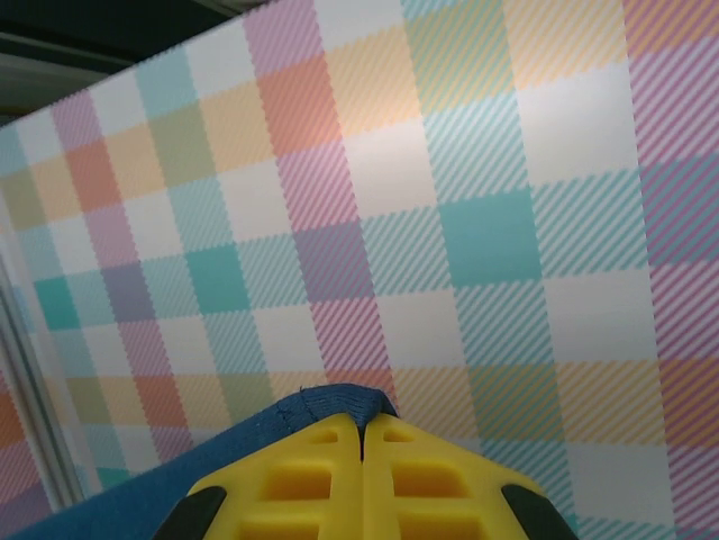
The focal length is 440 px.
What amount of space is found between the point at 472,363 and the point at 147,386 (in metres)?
0.505

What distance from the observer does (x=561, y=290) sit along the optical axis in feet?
1.377

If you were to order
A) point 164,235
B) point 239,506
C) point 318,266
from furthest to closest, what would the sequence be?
point 164,235, point 318,266, point 239,506

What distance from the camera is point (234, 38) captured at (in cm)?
48.9

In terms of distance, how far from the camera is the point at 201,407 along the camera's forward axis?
0.650 m

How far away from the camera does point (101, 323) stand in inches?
27.33

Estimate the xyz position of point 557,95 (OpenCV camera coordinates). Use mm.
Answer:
(178, -154, 383)

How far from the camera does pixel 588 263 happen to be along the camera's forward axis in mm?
405

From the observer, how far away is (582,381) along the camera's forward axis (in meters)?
0.432

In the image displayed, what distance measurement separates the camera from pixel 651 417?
415mm

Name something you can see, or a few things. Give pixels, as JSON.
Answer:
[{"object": "shirt", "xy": [225, 450]}]

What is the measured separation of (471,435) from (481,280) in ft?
0.590

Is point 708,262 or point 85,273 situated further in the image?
point 85,273

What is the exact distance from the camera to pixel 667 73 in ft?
1.149

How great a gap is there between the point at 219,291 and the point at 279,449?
536 mm

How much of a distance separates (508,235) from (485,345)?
0.387ft

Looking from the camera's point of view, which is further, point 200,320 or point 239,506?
point 200,320

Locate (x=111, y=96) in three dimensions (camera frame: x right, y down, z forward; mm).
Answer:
(-320, -231, 577)
